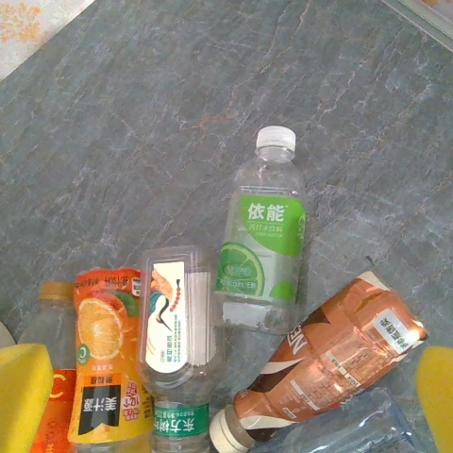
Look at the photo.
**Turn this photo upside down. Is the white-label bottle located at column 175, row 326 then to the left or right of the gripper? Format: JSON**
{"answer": "right"}

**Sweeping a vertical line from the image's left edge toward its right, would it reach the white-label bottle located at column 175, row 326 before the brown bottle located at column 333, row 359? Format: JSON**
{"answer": "yes"}

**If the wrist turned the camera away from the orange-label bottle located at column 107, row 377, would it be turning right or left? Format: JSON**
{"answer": "right"}

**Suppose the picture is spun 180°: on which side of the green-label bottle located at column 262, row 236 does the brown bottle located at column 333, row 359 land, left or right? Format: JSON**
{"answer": "left"}

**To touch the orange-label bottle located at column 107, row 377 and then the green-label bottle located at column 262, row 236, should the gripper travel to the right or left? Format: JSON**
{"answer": "right"}

